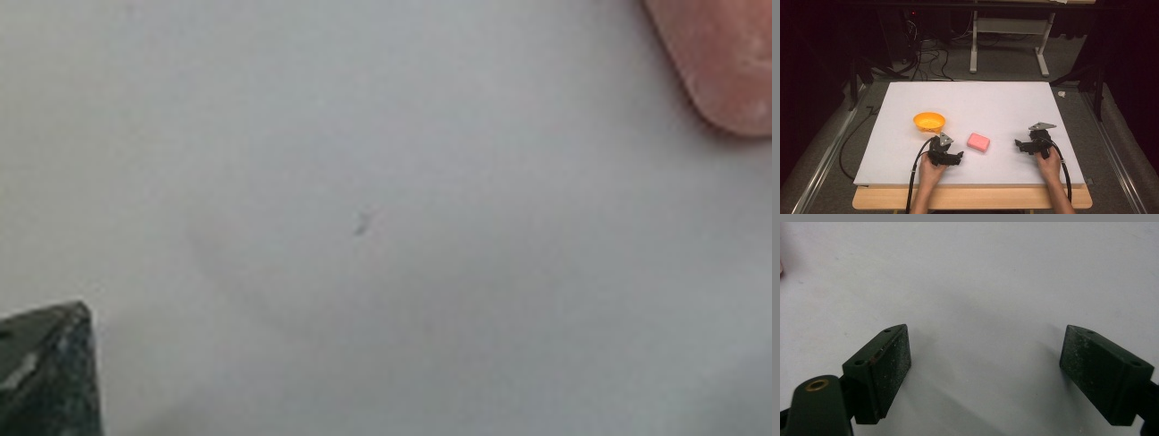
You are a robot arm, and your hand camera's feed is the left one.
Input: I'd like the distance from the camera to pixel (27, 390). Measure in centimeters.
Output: About 7.4 centimeters.
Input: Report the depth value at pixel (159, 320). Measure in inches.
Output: About 4.4 inches.
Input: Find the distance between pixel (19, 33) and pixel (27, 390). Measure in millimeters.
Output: About 78 millimeters.
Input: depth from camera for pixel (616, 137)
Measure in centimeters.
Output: About 12.8 centimeters.
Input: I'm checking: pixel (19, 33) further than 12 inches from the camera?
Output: Nope.
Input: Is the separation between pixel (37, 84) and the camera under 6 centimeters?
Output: Nope.
